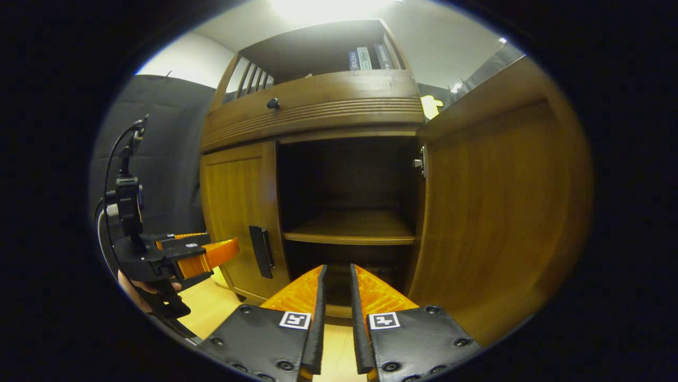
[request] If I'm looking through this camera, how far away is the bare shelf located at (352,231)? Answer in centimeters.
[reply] I'd say 36.3 centimeters.
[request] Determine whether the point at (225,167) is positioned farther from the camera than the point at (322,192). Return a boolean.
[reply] False
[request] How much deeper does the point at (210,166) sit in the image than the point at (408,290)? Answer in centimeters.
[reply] The gap is 4.8 centimeters.
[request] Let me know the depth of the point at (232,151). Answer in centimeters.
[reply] The depth is 31.7 centimeters.
